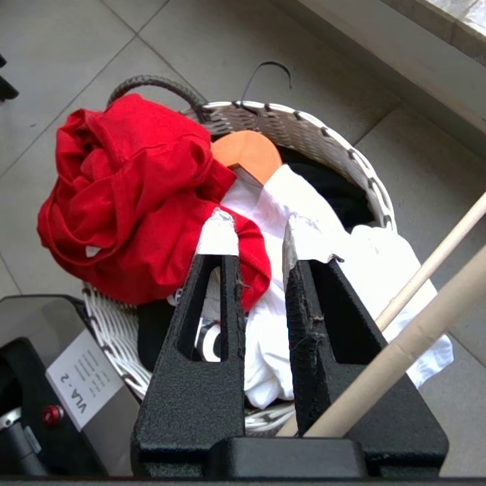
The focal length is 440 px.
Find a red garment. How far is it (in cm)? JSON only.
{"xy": [144, 183], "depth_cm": 41.7}
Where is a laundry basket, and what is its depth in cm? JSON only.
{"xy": [298, 132], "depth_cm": 49.0}
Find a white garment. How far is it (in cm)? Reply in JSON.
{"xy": [381, 264], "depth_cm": 38.1}
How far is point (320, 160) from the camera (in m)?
0.51
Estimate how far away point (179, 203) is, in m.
0.44
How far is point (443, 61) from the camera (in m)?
0.56
